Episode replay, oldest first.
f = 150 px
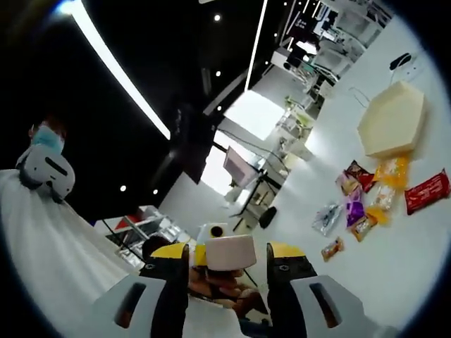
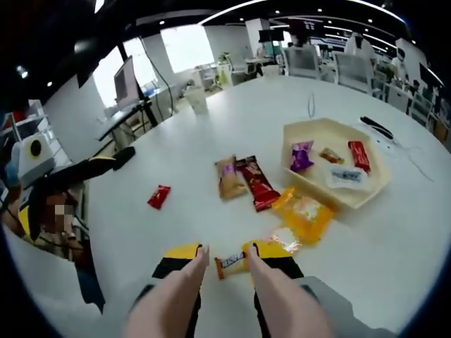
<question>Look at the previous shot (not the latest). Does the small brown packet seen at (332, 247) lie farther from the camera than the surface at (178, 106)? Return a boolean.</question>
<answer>False</answer>
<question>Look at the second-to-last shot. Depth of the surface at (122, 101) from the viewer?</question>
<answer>Close to 1.73 m.</answer>
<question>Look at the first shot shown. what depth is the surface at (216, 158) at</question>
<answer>4.45 m, roughly.</answer>
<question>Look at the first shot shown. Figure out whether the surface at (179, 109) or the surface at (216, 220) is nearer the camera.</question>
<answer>Should be the surface at (179, 109).</answer>
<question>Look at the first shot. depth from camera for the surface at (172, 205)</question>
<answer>4.37 m, roughly.</answer>
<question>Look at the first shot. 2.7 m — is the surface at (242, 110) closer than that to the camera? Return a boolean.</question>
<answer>False</answer>
